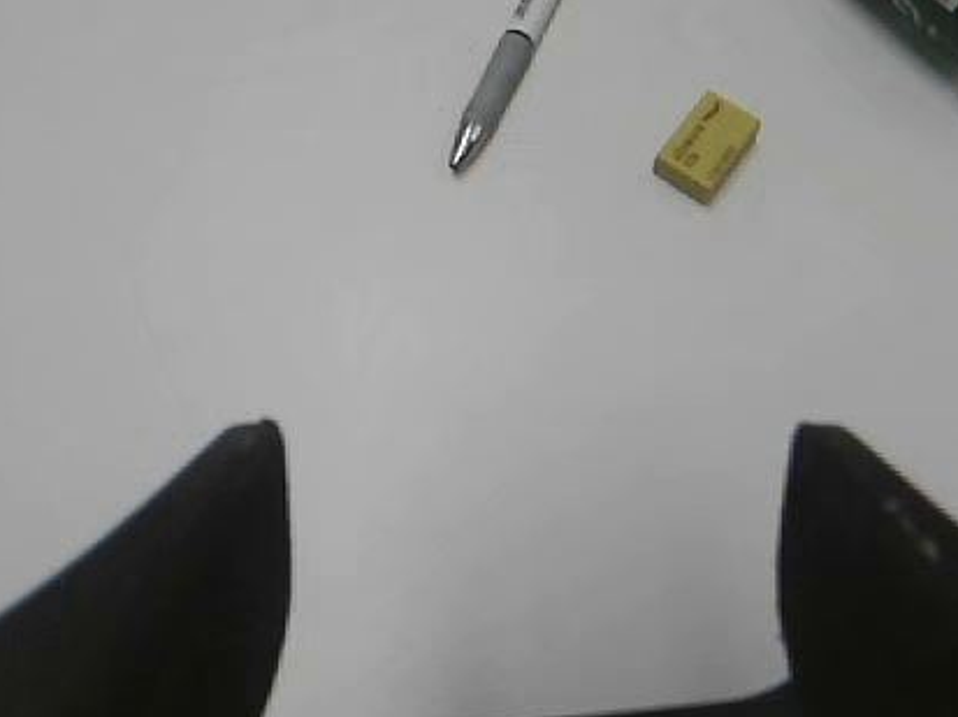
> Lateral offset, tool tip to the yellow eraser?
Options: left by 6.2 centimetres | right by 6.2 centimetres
right by 6.2 centimetres
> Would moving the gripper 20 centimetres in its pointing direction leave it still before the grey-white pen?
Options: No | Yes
Yes
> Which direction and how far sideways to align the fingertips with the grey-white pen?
right by 0.7 centimetres
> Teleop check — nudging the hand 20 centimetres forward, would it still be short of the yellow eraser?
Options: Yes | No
Yes
